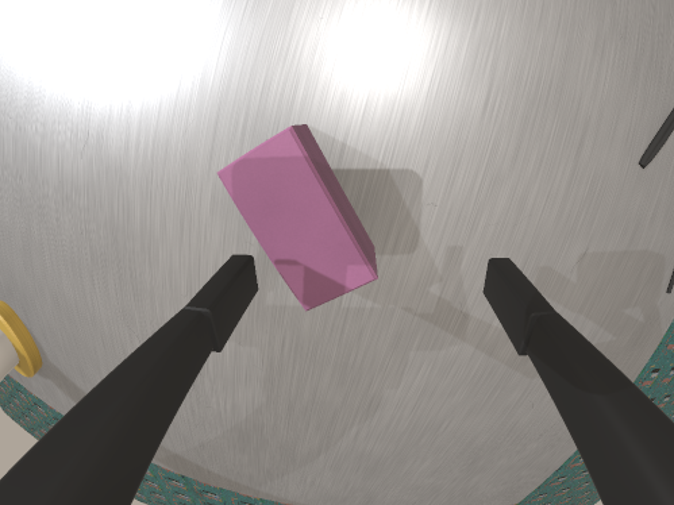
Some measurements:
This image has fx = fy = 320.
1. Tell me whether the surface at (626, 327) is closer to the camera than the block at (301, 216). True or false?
false
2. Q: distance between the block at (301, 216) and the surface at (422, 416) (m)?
roughly 0.179 m
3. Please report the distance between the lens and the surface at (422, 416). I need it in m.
roughly 0.211 m
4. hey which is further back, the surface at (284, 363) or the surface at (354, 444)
the surface at (354, 444)
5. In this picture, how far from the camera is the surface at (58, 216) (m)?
roughly 0.167 m
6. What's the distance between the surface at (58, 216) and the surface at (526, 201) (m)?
roughly 0.294 m
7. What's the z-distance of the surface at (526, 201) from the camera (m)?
roughly 0.144 m
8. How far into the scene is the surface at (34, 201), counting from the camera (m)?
roughly 0.165 m
